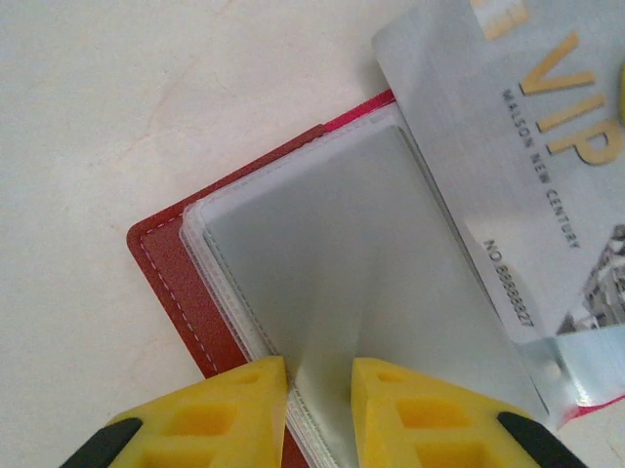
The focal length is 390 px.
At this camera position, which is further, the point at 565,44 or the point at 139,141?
the point at 139,141

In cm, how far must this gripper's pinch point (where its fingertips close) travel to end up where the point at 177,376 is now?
3.9

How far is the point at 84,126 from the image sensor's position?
3.88 inches

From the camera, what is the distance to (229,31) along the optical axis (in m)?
0.100

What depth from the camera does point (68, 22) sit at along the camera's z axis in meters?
0.097

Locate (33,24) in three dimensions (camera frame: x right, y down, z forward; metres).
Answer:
(-0.071, -0.053, 0.097)

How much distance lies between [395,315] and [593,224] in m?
0.045

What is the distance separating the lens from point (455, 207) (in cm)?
9.1

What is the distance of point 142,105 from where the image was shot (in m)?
0.099

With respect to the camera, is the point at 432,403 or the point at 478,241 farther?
the point at 478,241

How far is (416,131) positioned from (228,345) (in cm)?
7.1

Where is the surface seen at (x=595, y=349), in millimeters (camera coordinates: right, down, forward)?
(69, 29, 93)

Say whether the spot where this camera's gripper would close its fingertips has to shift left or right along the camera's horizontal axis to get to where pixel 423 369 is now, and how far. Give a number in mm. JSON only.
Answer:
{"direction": "right", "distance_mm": 25}

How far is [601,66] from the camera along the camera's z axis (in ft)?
0.233

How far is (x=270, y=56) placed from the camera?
0.329ft

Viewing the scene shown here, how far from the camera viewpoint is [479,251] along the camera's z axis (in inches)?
3.59

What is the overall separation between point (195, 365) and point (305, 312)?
0.119ft

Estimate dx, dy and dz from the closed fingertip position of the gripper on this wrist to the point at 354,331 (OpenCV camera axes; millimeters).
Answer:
(8, -12, -3)

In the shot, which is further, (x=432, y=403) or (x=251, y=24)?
(x=251, y=24)

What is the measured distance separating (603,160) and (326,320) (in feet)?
0.215

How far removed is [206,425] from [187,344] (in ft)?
0.110

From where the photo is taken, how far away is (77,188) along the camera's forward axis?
0.325ft

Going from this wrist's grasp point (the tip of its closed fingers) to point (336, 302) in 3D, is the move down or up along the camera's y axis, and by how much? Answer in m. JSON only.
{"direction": "up", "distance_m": 0.019}

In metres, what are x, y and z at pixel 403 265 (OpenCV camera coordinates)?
(0.022, 0.008, 0.091)

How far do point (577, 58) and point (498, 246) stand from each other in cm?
4.0
